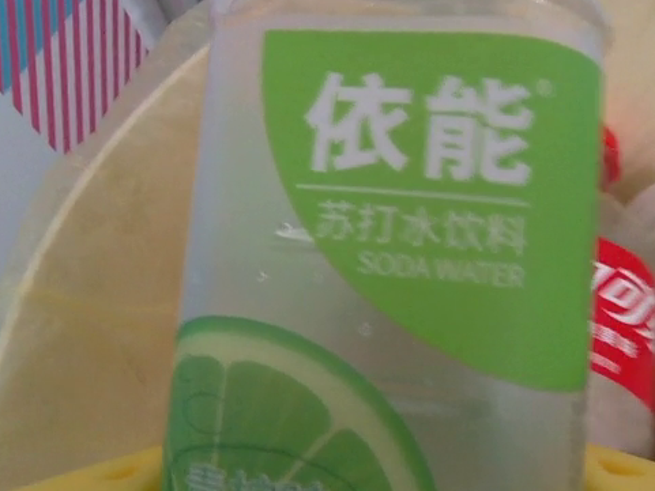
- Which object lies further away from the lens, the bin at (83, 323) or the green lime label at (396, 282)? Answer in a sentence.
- Comparing how far the bin at (83, 323) and the green lime label at (396, 282) are from the camera, the farther is the bin.
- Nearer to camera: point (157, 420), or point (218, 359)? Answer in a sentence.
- Of point (157, 420) and point (218, 359), the lower depth value goes to point (218, 359).
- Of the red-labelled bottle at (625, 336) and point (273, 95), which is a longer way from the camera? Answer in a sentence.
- Comparing the red-labelled bottle at (625, 336) with point (273, 95), the object at greater depth is the red-labelled bottle at (625, 336).
